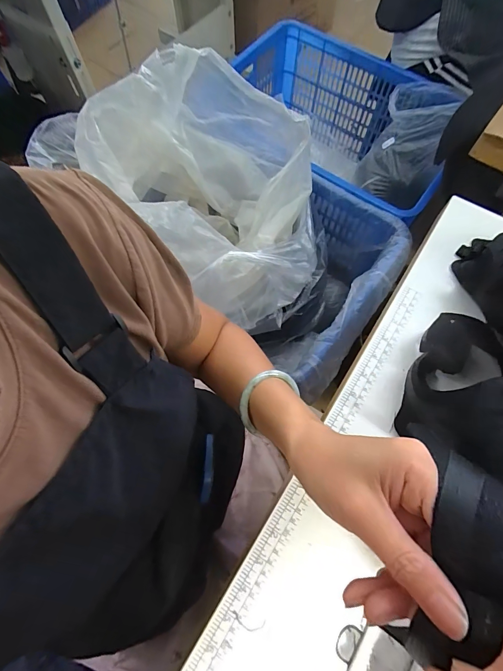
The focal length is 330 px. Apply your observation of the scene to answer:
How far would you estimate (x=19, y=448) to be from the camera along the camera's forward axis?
0.556ft

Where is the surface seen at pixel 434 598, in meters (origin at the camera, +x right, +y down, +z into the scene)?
(0.080, 0.116, 0.146)

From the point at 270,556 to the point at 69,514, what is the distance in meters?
0.20

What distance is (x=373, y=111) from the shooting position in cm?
91.2

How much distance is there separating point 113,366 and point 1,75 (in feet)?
5.17

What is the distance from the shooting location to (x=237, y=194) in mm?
695

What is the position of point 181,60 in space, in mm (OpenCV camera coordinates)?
(-122, -477, 579)

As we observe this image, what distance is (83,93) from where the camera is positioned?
3.650 ft

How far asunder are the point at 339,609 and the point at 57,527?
0.831 ft

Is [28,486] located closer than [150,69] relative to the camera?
Yes

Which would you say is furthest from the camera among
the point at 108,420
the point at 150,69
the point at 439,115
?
the point at 439,115

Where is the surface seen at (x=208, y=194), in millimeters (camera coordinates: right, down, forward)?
(-87, -284, 672)

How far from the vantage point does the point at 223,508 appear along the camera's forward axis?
494 mm

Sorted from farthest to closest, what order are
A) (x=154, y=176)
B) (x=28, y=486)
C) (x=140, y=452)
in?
(x=154, y=176)
(x=140, y=452)
(x=28, y=486)

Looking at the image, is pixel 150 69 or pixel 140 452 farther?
pixel 150 69

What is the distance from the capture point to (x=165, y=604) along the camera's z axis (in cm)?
34.2

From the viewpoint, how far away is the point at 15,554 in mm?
179

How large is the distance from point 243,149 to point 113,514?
2.246ft

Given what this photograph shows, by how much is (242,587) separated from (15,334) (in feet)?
0.95

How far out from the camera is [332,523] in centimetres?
32.1

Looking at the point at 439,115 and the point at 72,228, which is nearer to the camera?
the point at 72,228

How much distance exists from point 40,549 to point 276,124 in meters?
0.73

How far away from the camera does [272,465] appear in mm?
537
